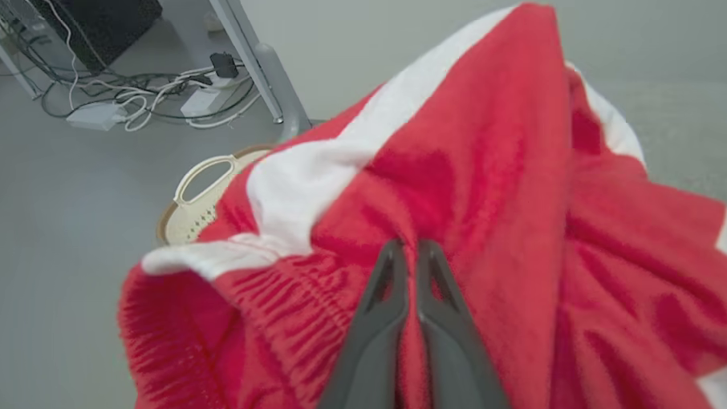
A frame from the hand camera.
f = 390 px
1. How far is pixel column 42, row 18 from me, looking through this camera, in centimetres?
About 129.0 cm.
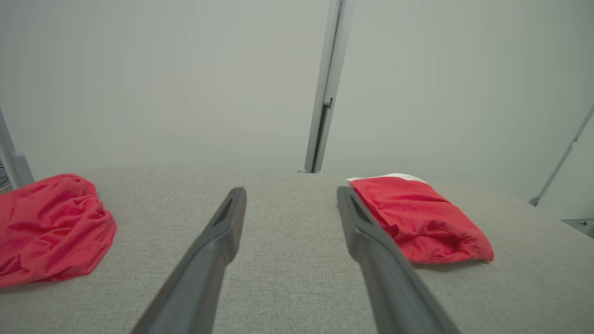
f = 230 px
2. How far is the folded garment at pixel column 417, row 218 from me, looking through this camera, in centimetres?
About 28.8 cm.
